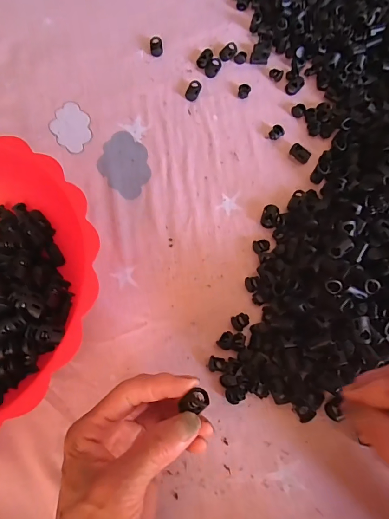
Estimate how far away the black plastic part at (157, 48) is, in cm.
41.6
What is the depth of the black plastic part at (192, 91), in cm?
39.1
